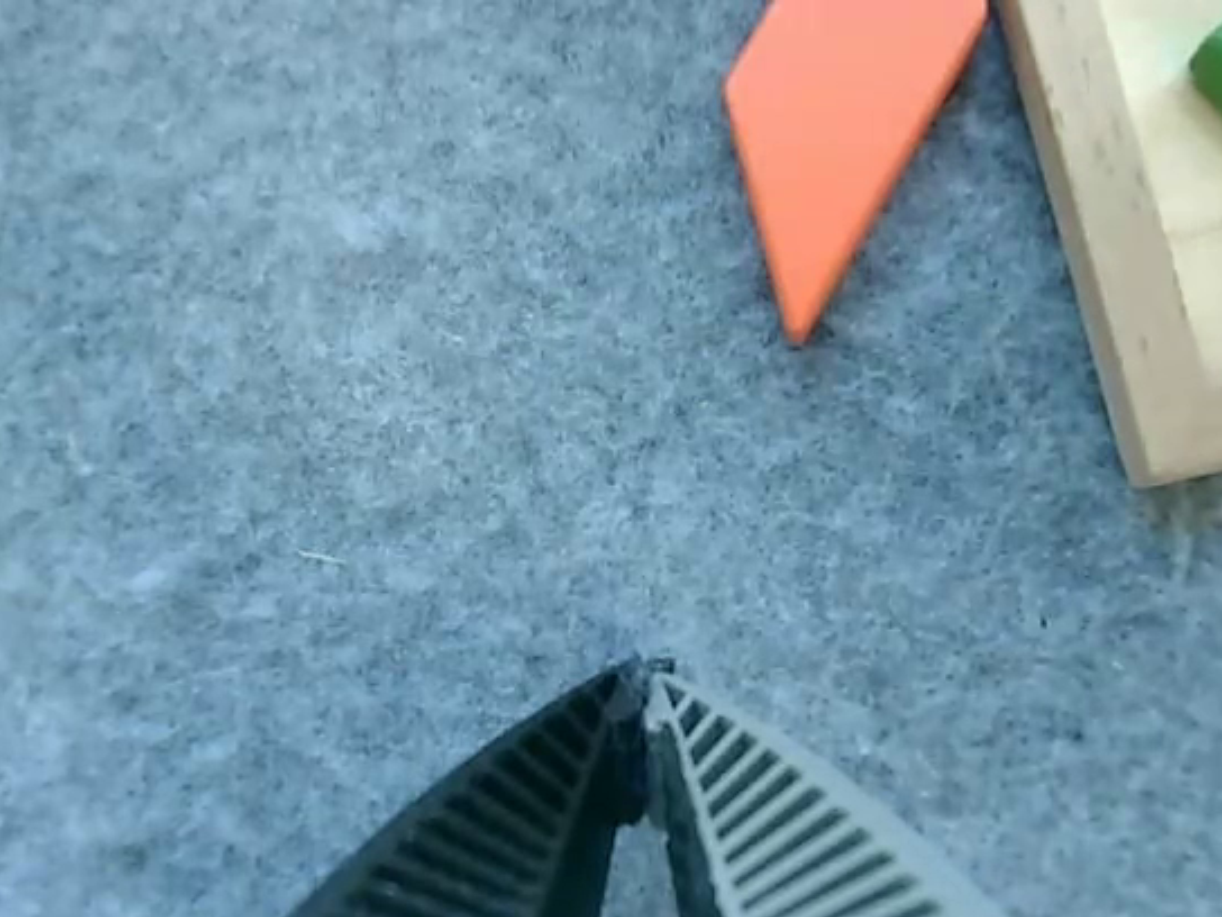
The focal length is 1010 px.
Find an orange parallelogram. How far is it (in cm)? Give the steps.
Pixel: (836, 88)
Edges: (729, 78), (896, 175)
Size in pixels = sqrt((896 - 729)**2 + (175 - 78)**2) = 193 px
Physical size ~ 2.4 cm
Depth = focal length * physical size / size in pixels = 1010 * 2.4 / 193 = 12.6 cm
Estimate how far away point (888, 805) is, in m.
0.128
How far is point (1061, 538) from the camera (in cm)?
12.8
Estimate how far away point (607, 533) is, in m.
0.135
